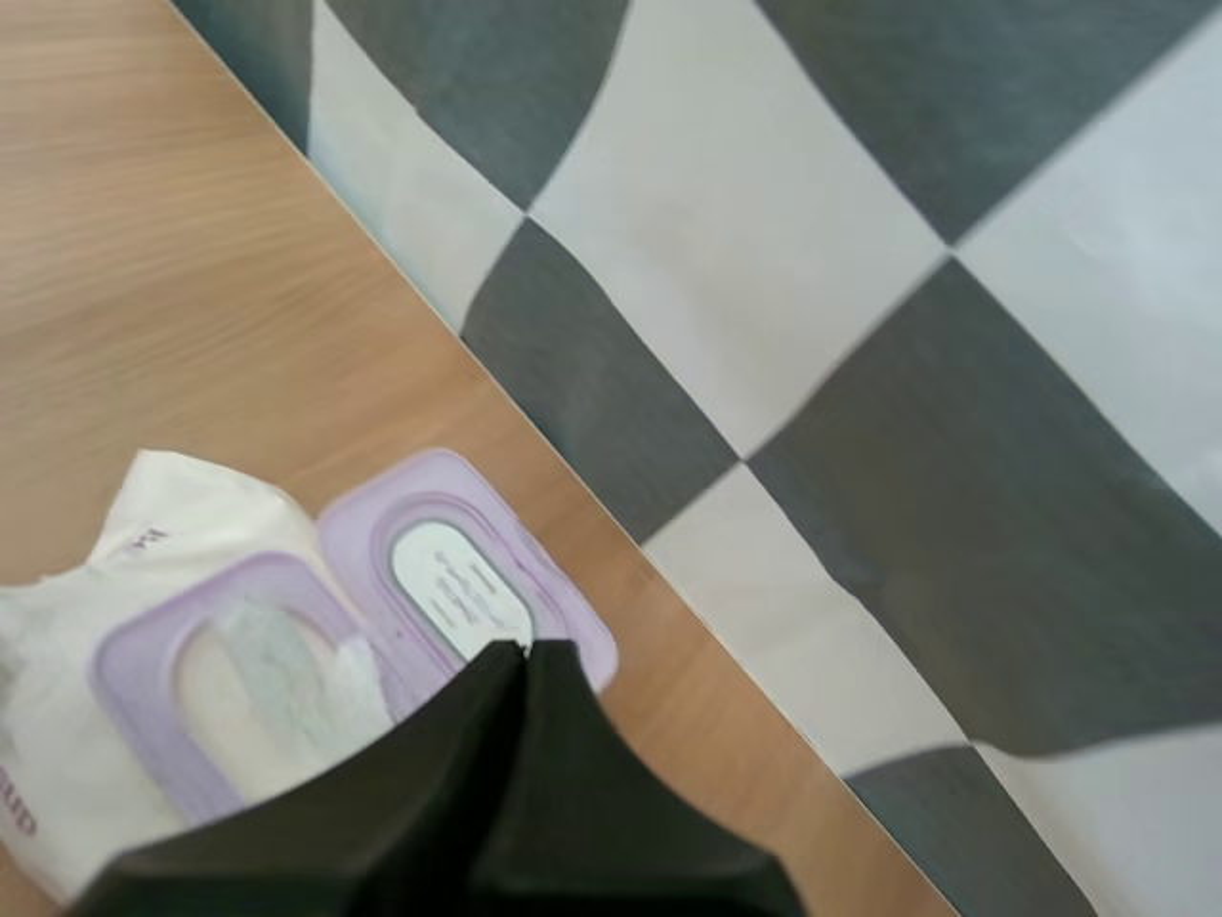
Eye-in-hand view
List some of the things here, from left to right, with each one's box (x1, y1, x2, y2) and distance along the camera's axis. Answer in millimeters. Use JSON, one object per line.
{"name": "white wet wipes pack", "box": [0, 453, 391, 900], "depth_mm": 205}
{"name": "checkered curtain", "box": [179, 0, 1222, 917], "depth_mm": 237}

